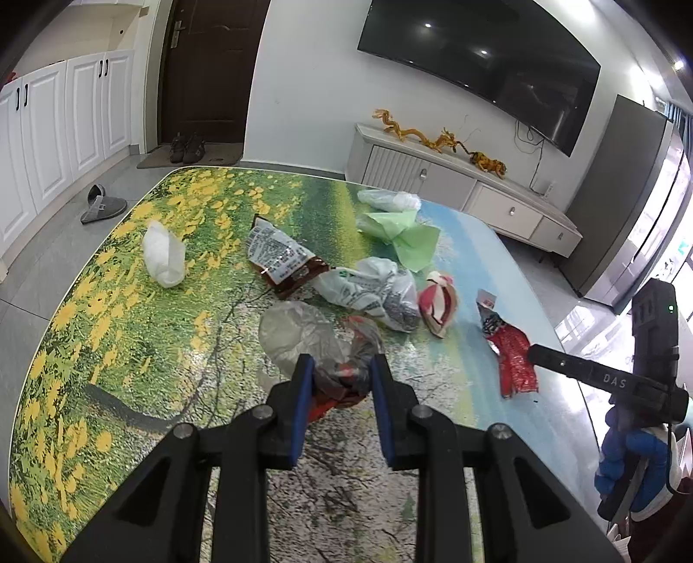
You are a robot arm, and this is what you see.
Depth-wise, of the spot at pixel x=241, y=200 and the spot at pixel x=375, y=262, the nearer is the spot at pixel x=375, y=262.
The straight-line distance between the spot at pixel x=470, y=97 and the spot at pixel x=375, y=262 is 151 cm.
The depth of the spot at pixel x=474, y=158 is 123 cm.
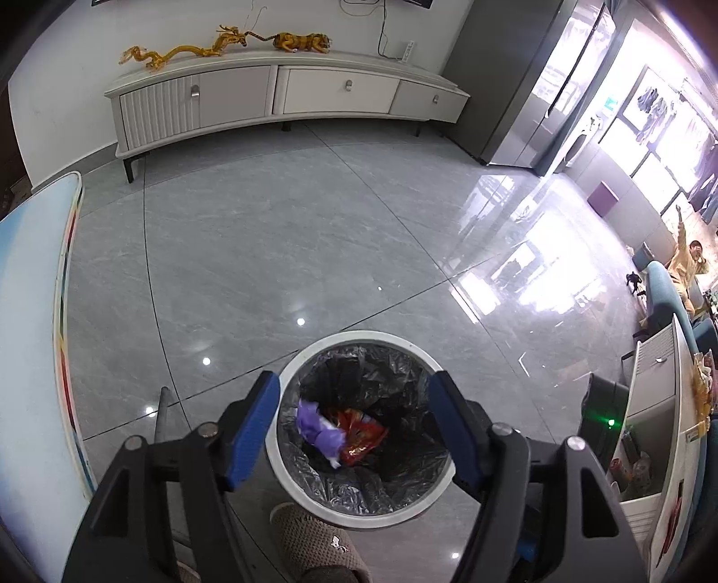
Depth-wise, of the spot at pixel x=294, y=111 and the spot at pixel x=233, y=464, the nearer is the spot at pixel x=233, y=464.
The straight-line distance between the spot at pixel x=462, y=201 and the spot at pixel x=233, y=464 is 128 cm.
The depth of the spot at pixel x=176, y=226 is 67 cm.
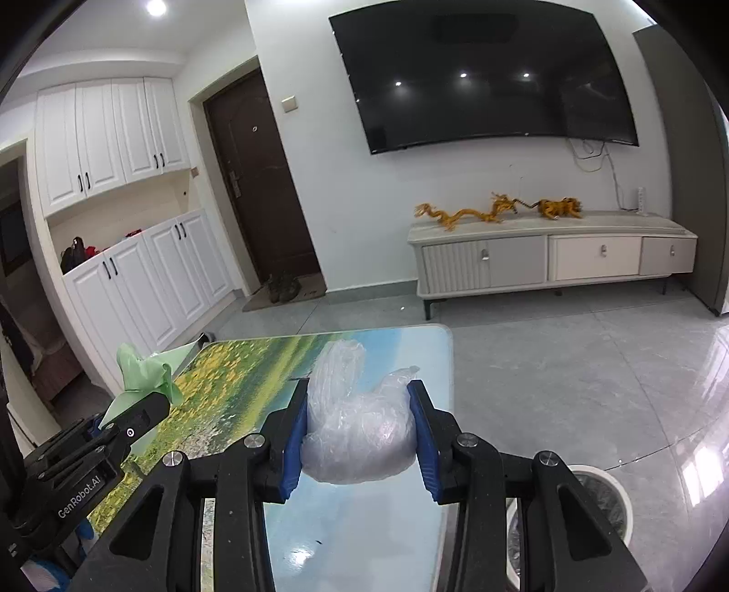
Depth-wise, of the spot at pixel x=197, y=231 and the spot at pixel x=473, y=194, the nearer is the spot at pixel x=473, y=194.
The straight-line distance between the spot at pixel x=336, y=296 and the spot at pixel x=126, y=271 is 148 cm.
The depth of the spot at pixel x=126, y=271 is 138 cm.
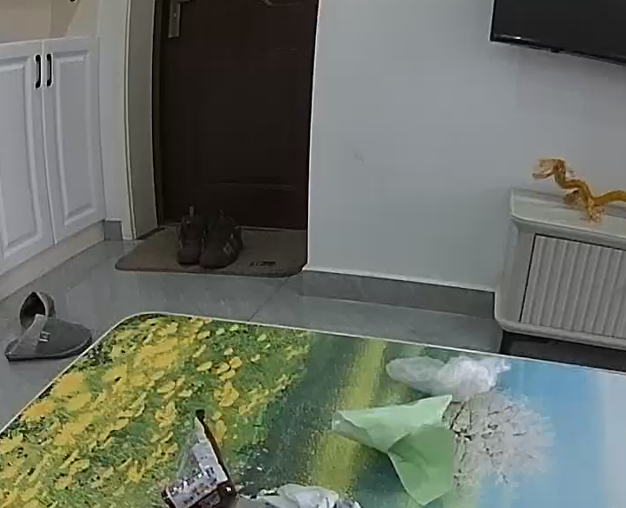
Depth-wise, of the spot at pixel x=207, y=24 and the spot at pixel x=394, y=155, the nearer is the spot at pixel x=394, y=155.
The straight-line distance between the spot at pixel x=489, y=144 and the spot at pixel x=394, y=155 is 27 cm.
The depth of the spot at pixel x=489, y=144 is 143 cm.
